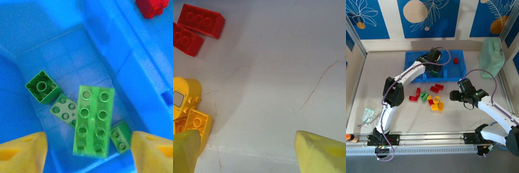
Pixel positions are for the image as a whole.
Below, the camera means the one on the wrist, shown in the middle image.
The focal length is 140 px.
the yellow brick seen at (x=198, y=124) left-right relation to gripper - left
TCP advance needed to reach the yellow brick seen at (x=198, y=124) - 84 mm
